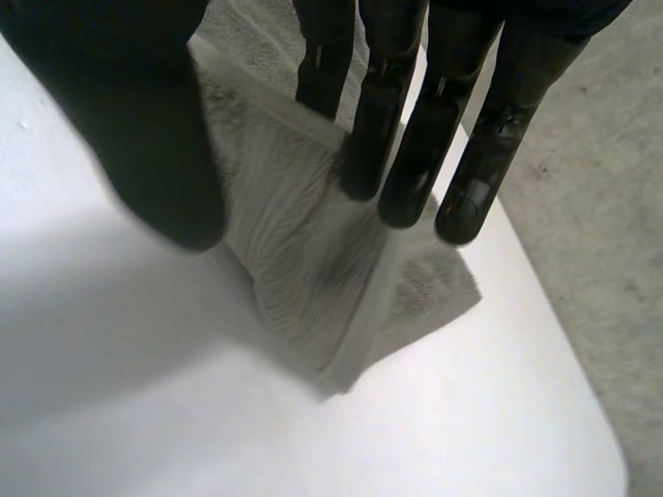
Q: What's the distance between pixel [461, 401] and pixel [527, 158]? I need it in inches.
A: ~17.0 in.
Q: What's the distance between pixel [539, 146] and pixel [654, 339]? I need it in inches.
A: ~12.2 in.
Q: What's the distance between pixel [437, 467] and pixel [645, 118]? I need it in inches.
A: ~20.6 in.
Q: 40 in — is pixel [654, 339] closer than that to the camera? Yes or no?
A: Yes.
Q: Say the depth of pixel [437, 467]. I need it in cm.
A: ~28.4 cm.
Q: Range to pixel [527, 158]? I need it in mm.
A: ~621 mm.
